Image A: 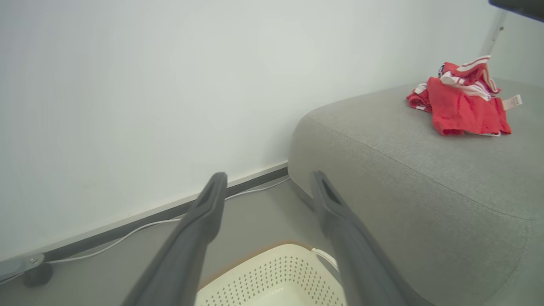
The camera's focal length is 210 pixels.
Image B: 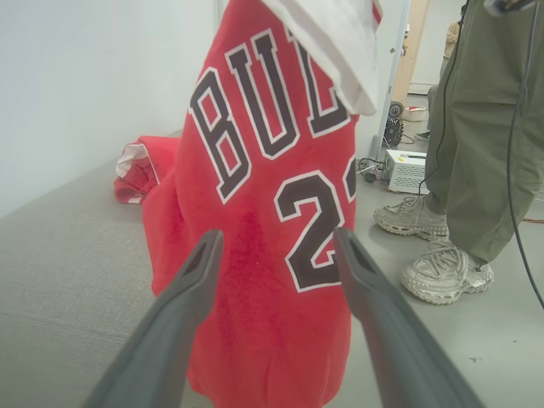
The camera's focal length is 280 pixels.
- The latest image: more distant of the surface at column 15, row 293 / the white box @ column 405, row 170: The white box @ column 405, row 170
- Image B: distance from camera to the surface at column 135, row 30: 801 mm
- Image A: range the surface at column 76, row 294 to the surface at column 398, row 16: 1298 mm
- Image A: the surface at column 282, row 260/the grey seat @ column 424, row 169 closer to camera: The grey seat @ column 424, row 169
